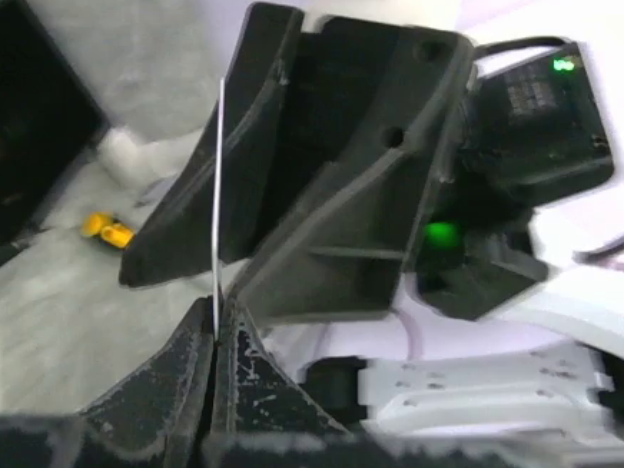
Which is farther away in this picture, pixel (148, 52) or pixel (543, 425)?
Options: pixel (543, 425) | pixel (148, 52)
pixel (148, 52)
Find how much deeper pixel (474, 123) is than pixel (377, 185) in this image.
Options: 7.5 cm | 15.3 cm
7.5 cm
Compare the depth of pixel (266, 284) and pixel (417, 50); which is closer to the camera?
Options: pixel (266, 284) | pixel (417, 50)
pixel (266, 284)
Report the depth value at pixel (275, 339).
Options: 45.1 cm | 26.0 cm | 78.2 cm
78.2 cm
